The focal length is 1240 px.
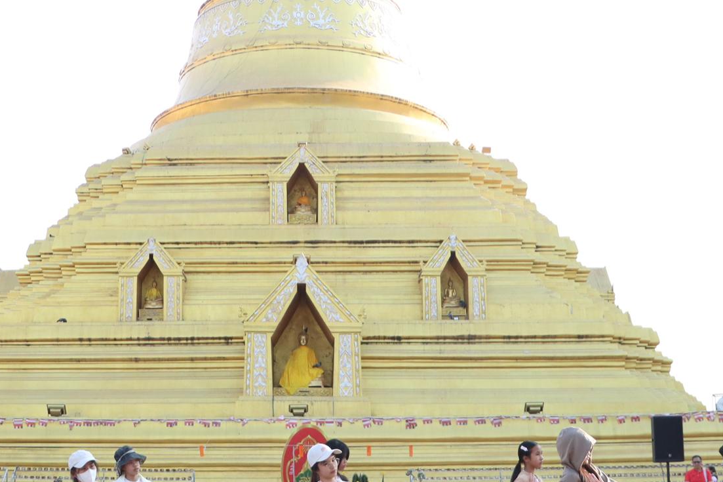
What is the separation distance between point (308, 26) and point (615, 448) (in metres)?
16.0

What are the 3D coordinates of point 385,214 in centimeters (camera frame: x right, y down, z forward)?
(59, -69, 3193)

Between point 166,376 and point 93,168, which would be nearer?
point 166,376

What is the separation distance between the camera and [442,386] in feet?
93.1

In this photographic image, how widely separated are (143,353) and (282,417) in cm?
396

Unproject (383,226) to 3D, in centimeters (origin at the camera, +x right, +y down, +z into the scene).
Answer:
(53, -38, 3124)

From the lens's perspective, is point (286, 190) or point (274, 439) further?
point (286, 190)

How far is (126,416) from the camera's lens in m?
27.5

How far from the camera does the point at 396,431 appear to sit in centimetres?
2624

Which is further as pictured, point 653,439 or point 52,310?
point 52,310

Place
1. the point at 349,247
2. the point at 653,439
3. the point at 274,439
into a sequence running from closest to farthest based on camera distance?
the point at 653,439, the point at 274,439, the point at 349,247

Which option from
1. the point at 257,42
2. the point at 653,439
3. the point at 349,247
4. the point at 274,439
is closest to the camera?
the point at 653,439

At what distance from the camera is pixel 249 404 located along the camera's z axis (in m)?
27.5

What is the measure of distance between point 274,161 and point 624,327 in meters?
9.89

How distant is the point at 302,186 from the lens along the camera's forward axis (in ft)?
107

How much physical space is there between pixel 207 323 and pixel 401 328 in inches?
178

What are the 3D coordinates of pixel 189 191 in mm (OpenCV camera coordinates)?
(-4579, -1306, 32537)

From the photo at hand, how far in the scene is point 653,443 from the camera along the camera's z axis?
21.5m

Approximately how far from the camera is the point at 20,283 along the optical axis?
33.4 metres

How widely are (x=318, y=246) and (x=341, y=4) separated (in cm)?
947

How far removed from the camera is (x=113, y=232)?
31.1m

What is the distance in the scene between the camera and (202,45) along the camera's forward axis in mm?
38210

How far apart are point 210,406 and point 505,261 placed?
8261mm
